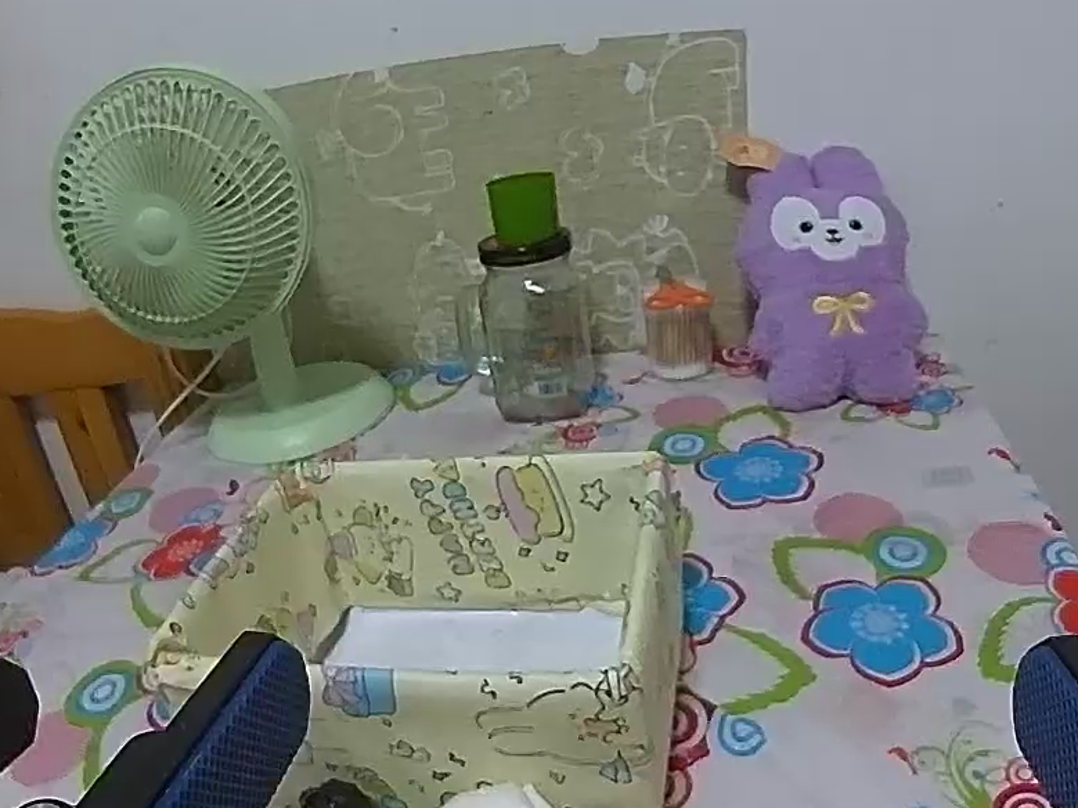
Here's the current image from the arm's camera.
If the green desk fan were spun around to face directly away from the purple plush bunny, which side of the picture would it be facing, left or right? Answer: left
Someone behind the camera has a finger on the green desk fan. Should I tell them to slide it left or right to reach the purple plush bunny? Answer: right
